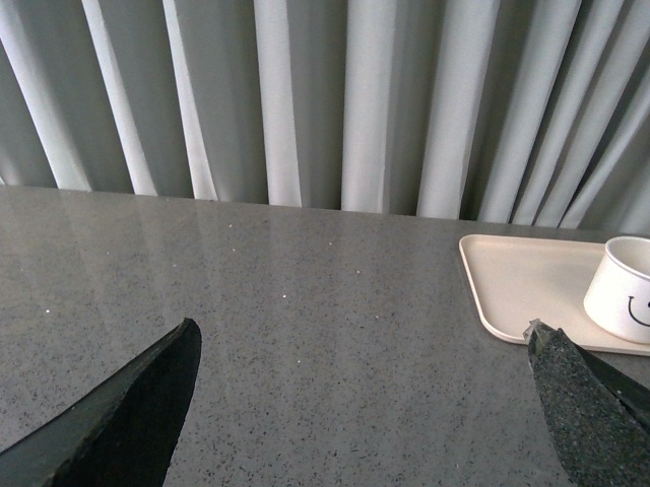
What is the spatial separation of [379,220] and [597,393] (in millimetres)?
607

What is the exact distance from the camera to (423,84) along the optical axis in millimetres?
596

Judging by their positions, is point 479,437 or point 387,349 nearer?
point 479,437

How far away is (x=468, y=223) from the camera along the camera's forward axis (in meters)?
0.673

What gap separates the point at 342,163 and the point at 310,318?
31.8 centimetres

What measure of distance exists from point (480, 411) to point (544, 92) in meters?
0.436

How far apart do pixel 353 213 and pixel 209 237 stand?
0.798ft

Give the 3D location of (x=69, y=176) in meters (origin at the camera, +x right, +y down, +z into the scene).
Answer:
(-0.472, -0.137, 0.745)

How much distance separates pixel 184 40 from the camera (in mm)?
549

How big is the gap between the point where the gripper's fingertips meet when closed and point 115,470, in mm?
58

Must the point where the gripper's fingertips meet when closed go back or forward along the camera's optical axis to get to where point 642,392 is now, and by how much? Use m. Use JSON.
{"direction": "back", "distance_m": 0.029}

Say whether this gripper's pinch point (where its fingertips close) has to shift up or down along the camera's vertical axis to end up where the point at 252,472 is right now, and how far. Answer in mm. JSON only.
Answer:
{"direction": "down", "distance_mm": 149}

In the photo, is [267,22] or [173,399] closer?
[173,399]

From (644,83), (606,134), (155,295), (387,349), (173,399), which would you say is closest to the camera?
(173,399)

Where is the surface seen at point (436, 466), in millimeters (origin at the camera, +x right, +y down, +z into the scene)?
(88, 170, 315)

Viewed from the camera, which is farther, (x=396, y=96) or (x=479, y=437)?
(x=396, y=96)

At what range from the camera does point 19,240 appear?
0.601 meters

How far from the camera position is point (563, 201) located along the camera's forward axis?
25.28 inches

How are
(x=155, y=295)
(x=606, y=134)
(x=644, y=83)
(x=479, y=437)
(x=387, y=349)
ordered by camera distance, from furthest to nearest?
(x=606, y=134), (x=644, y=83), (x=155, y=295), (x=387, y=349), (x=479, y=437)

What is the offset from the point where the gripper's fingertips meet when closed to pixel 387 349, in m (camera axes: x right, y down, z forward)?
(0.057, 0.082, 0.319)

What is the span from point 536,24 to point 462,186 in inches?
9.37

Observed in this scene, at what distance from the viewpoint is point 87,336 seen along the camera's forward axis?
0.431 m

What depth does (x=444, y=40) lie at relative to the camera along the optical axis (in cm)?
54.1

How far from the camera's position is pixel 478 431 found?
13.46 inches

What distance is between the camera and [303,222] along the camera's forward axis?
668 mm

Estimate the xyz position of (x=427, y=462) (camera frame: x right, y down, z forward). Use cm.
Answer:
(8.1, 16.8, 31.8)

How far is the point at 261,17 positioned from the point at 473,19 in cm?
27.5
